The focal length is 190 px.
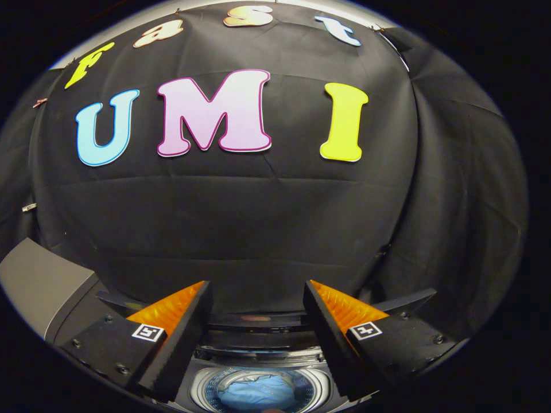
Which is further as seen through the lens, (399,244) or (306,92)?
(399,244)

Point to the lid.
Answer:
(255,319)

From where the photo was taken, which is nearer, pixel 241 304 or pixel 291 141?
pixel 291 141

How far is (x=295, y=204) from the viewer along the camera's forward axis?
583 mm

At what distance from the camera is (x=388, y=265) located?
63.7 cm

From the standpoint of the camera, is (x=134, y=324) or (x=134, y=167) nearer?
(x=134, y=324)

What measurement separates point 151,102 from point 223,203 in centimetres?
45.5

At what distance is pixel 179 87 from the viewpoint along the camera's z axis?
396mm

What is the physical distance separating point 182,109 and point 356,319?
0.617 metres

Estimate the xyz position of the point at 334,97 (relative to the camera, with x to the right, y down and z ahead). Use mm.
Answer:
(190, -382, 463)

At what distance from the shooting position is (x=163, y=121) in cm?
43.6

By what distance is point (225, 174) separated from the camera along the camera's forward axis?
526 mm

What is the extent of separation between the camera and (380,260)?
683 millimetres

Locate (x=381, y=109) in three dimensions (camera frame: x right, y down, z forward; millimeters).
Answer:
(374, -384, 484)

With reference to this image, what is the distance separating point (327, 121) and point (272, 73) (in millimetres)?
233

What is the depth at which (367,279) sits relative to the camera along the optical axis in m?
0.710

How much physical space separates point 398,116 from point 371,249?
59.9 centimetres

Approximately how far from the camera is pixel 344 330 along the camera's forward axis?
0.247ft
